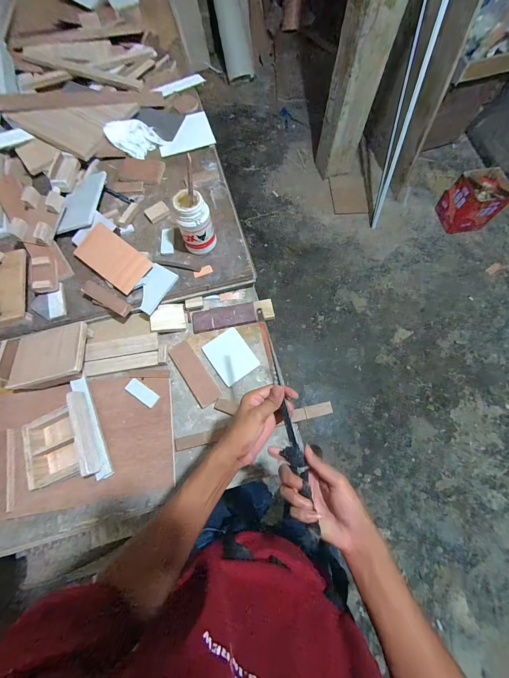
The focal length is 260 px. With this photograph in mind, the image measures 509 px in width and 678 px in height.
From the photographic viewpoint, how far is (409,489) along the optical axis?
48.00 inches

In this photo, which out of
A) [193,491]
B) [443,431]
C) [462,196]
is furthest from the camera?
[462,196]

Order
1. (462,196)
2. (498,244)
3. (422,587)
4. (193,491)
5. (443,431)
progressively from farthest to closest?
(498,244)
(462,196)
(443,431)
(422,587)
(193,491)

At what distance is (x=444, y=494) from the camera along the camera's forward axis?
120.5 cm

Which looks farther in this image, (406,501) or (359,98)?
(359,98)

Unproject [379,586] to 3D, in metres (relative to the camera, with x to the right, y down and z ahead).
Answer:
(0.143, 0.285, 0.299)

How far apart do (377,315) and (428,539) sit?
3.562 feet

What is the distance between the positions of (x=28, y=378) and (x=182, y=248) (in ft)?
1.488

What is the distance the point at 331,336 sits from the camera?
1.470m

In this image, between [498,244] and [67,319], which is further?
[498,244]

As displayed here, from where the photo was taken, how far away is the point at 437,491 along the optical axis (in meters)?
1.210

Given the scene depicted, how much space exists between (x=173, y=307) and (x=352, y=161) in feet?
5.962

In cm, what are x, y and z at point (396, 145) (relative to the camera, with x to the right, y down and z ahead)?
(71.4, -97.7, 131.2)

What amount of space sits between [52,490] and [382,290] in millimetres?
1689

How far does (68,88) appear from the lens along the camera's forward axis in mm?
813

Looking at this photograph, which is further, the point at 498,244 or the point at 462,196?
the point at 498,244

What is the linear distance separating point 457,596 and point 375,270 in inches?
62.82

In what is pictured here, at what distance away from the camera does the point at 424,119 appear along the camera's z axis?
51.47 inches

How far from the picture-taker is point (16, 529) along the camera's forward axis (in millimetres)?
512

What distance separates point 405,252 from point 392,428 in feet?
3.546

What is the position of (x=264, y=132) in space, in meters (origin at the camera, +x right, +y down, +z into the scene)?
(0.078, -1.583, 1.993)

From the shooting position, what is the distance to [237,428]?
346 mm

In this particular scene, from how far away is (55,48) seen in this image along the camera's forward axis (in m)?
0.868
